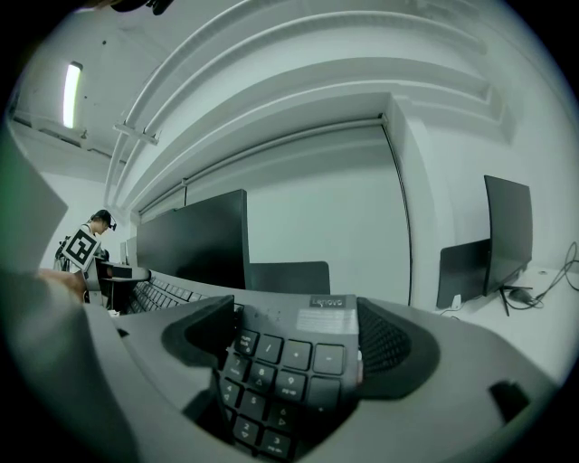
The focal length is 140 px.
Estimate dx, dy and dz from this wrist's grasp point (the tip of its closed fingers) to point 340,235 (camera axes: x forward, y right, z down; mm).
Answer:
(635, 278, -25)

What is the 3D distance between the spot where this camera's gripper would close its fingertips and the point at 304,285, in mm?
416

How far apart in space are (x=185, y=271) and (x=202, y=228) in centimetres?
11.1

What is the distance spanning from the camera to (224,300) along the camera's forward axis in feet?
0.242

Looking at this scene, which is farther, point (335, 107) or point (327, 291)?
point (335, 107)

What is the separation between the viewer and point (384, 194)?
2.187 feet

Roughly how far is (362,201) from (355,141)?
39.0cm

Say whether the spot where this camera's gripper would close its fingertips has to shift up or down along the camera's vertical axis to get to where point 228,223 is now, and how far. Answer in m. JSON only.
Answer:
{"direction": "up", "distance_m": 0.065}

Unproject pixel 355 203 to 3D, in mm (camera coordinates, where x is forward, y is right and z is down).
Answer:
(720, 352, -150)

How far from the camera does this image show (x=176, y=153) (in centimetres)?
101.3

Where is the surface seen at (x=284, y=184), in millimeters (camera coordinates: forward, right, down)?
(861, -50, -303)

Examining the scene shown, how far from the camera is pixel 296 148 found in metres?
0.842

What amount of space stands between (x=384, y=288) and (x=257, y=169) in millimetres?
1131

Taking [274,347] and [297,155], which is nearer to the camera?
[274,347]

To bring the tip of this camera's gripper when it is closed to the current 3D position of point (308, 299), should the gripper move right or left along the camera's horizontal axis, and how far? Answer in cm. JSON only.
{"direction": "right", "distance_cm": 1.7}

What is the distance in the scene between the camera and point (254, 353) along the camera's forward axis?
61mm

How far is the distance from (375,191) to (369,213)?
136mm

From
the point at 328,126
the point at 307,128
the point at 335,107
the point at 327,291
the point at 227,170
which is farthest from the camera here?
the point at 227,170

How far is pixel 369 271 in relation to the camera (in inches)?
26.84

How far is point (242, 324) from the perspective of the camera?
7.8cm

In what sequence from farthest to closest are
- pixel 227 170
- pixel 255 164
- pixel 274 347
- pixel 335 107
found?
pixel 227 170 > pixel 255 164 > pixel 335 107 > pixel 274 347

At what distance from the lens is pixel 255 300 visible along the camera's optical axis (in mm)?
91

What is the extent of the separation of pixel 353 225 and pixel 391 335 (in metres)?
0.740

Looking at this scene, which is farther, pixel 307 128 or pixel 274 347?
pixel 307 128

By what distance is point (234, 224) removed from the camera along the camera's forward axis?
0.220 meters

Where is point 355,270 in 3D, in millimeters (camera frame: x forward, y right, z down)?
(706, 355, 225)

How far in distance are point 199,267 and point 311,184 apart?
28.79 inches
